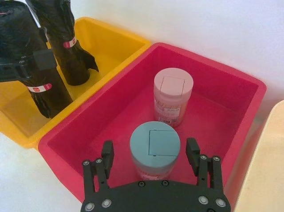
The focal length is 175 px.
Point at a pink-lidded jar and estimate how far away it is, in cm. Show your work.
Position in the image: (173, 95)
Edge pixels: (153, 89), (188, 101)
Apparent size = sqrt((188 - 153)^2 + (101 - 89)^2) = 37 px
True size: about 4.7 cm
Distance = focal length * true size / apparent size = 175 * 4.7 / 37 = 22.2 cm
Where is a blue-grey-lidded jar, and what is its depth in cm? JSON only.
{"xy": [155, 143], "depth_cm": 16.8}
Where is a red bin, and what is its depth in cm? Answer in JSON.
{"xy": [208, 62], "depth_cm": 26.6}
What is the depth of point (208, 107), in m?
0.291
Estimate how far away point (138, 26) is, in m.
0.322
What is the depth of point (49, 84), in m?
0.238
